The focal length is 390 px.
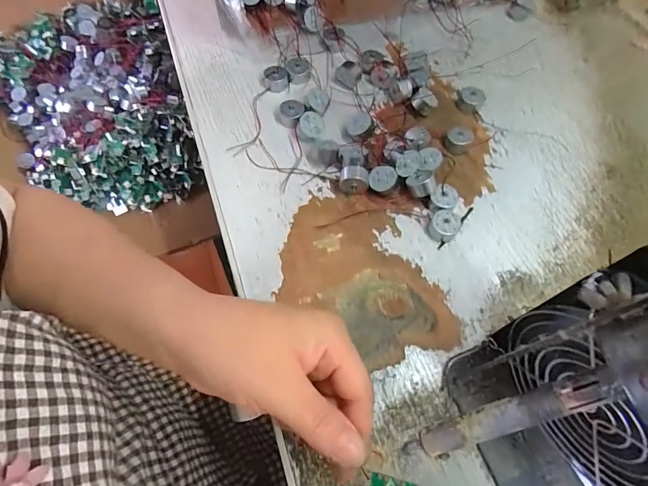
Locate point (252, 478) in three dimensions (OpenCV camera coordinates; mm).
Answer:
(-77, 252, 414)

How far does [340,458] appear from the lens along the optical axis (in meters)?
0.186

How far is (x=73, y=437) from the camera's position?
0.199 meters

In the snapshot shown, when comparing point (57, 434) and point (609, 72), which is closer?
point (57, 434)

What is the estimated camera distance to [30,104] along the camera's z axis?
2.021 ft

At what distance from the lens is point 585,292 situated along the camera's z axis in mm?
139

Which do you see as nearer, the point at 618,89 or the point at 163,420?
the point at 163,420

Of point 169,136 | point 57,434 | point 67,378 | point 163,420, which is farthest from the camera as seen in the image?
point 169,136

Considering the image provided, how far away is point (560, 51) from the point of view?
43.2cm

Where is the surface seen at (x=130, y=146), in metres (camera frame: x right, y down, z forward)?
(-0.248, -0.124, 0.496)

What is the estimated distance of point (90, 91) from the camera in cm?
55.0

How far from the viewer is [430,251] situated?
310 millimetres

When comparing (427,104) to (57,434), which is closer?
(57,434)

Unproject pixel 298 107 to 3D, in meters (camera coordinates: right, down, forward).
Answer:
(-0.024, -0.127, 0.361)

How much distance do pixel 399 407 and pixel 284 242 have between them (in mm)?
146

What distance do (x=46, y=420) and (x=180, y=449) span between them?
182mm

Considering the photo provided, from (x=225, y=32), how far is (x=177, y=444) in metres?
0.409

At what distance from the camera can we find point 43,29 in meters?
0.603

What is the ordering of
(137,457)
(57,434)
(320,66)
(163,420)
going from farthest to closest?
(320,66), (163,420), (137,457), (57,434)

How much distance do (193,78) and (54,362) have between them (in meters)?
0.297

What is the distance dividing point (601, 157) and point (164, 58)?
62.0 centimetres

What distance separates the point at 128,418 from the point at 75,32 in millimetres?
633

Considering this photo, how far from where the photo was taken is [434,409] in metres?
0.254
